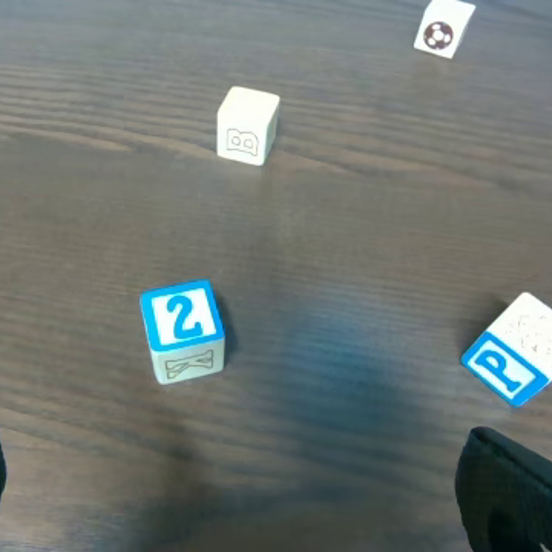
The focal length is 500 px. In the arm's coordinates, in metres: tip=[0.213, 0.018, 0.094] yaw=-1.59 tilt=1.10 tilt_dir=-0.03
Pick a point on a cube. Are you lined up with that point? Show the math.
Cube: at (526, 345)
Where the gripper would land, going straight down: (213, 547)
Gap right in the picture ≈ 0.125 m
Gap up in the picture ≈ 0.069 m
Picture right, in the arm's axes = (cos(yaw), sin(yaw)) = (cos(-1.59), sin(-1.59)) = (-0.019, -1.000)
Picture up, in the arm's axes = (-sin(yaw), cos(yaw)) = (1.000, -0.019)
Move = gap right × picture right + gap up × picture up = 0.125 × (-0.019, -1.000) + 0.069 × (1.000, -0.019) = (0.067, -0.126) m
New position = tip + move = (0.213, 0.018) + (0.067, -0.126) = (0.280, -0.108) m
Distance to move = √(0.067² + (-0.126)²) = 0.143 m
Lined up (within 0.02 m)? 0.143 ≥ 0.02, so no
